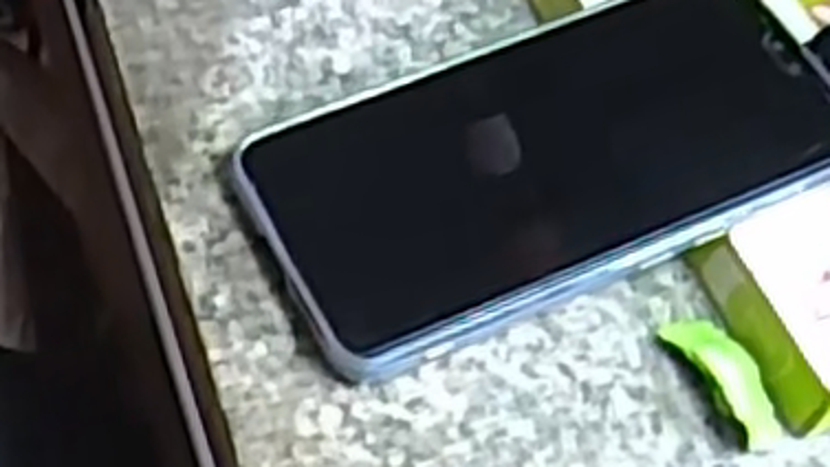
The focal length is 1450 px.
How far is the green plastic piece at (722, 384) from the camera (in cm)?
36.7
